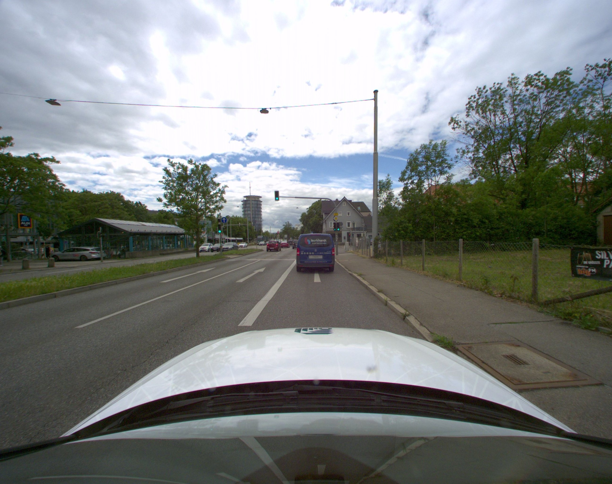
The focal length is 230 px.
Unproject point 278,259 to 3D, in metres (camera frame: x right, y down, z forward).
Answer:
(-2.60, 1.53, 18.87)

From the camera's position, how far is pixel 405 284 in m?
7.10

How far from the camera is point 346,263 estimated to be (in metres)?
14.9

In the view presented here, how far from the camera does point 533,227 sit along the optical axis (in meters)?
15.5

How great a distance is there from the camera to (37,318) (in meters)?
4.69

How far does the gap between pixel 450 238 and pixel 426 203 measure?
2.88 m

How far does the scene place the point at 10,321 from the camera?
4.49 meters

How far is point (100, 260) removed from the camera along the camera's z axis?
25.0 m

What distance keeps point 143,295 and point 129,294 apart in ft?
2.01

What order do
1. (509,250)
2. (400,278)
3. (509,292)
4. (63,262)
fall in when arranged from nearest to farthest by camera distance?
(509,292) < (400,278) < (509,250) < (63,262)

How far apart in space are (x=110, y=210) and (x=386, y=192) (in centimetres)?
4407

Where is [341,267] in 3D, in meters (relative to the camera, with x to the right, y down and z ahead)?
(1.72, 1.50, 12.85)

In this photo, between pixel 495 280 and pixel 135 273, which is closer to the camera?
pixel 495 280

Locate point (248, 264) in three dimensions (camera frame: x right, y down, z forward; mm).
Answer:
(-4061, 1565, 15186)

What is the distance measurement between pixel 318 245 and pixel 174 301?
6.13 meters

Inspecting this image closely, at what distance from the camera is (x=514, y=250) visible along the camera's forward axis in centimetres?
1501

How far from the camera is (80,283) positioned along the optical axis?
7.52 meters

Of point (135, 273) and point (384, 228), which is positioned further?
point (384, 228)

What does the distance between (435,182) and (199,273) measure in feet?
49.2

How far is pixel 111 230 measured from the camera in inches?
1219

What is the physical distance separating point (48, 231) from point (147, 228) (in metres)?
10.2

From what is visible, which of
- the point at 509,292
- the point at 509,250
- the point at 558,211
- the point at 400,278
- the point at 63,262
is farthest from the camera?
the point at 63,262

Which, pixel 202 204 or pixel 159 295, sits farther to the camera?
pixel 202 204
